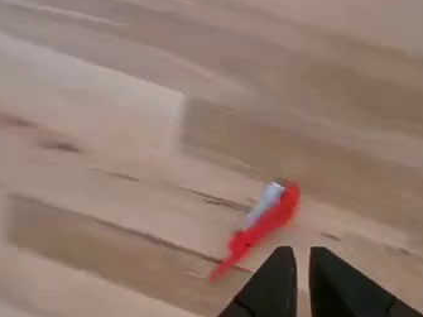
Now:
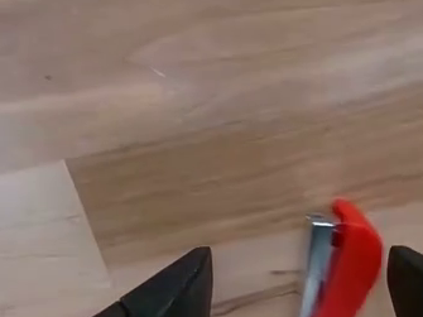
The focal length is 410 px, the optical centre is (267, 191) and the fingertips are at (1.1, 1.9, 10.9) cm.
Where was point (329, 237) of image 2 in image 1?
[278, 194]
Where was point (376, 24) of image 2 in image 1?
[352, 116]
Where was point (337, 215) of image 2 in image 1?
[287, 186]
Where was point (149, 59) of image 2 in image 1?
[246, 75]
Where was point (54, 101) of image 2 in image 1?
[195, 67]
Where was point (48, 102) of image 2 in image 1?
[192, 66]
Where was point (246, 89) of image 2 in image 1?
[281, 110]
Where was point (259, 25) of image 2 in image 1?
[300, 88]
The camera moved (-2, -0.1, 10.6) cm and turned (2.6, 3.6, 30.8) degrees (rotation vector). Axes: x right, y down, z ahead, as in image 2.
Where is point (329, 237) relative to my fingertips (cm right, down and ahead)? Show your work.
Match in image 1: (278, 194)
Lens distortion: small
Without the rotation = (278, 194) rotated by (-2.6, -3.6, -30.8) degrees = (258, 212)
Shift in x = 258 - 329 = -71 px
Pixels from centre = 258 - 267 = -9 px
Depth = (focal length * move right - pixels from centre * move ahead) / shift = (410 * (-2) - (-9) * 10.6) / (-71) = (-820 - (-95.4)) / (-71) = -724.6 / (-71) = 10.2 cm
Right of the camera = (x - centre x) * depth / focal length = (329 - 267) * 10.2 / 410 = 1.5 cm
Down from the camera = (y - centre y) * depth / focal length = (237 - 191) * 10.2 / 410 = 1.1 cm
Offset = (right, down, depth) - fingertips = (1.5, 1.1, 10.2) - (1.1, 1.9, 10.9) = (0.4, -0.8, -0.7) cm
Would the fingertips close on that exact spot? yes
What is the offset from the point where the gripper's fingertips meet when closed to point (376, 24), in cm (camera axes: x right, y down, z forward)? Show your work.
Match in image 1: (352, 116)
Lens distortion: small
Without the rotation = (352, 116) rotated by (-2.6, -3.6, -30.8) degrees = (282, 109)
Shift in x = 282 - 376 = -94 px
Pixels from centre = 282 - 267 = 15 px
Depth = (focal length * move right - pixels from centre * move ahead) / shift = (410 * (-2) - 15 * 10.6) / (-94) = (-820 - 159) / (-94) = -979 / (-94) = 10.4 cm
Right of the camera = (x - centre x) * depth / focal length = (376 - 267) * 10.4 / 410 = 2.8 cm
Down from the camera = (y - centre y) * depth / focal length = (24 - 191) * 10.4 / 410 = -4.2 cm
Offset = (right, down, depth) - fingertips = (2.8, -4.2, 10.4) - (1.1, 1.9, 10.9) = (1.7, -6.1, -0.5) cm
Would the fingertips close on that exact spot? no
